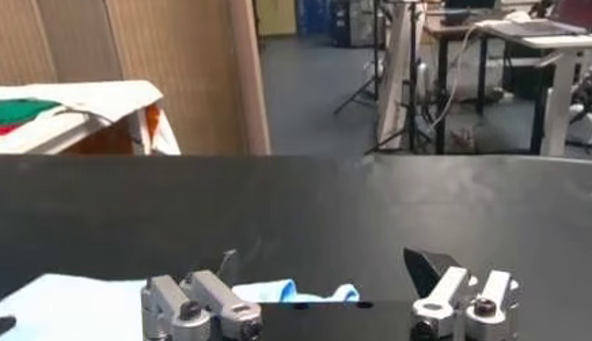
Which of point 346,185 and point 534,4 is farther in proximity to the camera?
point 534,4

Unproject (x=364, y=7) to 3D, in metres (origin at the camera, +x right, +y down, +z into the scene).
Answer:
(0.874, -2.078, 5.616)

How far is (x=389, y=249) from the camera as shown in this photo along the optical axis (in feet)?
1.457

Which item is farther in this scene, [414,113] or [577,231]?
[414,113]

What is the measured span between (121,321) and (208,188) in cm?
26.8

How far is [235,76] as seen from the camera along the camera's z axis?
2.057 m

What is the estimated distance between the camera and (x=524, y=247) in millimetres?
425

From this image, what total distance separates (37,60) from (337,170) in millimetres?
2045

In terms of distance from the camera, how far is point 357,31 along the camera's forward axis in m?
5.783

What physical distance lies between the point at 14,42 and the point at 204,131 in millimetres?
969

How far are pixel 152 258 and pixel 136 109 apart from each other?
0.917 metres

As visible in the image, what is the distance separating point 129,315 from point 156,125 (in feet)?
3.516

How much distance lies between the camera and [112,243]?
19.55 inches

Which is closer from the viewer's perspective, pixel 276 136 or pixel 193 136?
pixel 193 136

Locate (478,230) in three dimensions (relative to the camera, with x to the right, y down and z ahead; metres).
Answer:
(0.188, 0.061, 0.460)

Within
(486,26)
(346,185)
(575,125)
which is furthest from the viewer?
(575,125)

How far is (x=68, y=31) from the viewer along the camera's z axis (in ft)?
6.474

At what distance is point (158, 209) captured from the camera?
559mm

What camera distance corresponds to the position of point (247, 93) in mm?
1896

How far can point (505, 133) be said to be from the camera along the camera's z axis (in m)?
2.852

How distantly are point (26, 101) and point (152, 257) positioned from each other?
0.753 meters

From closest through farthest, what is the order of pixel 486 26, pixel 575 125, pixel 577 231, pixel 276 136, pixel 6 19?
pixel 577 231, pixel 486 26, pixel 6 19, pixel 575 125, pixel 276 136

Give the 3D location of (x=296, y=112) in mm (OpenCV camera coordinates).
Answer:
(6, -476, 3629)
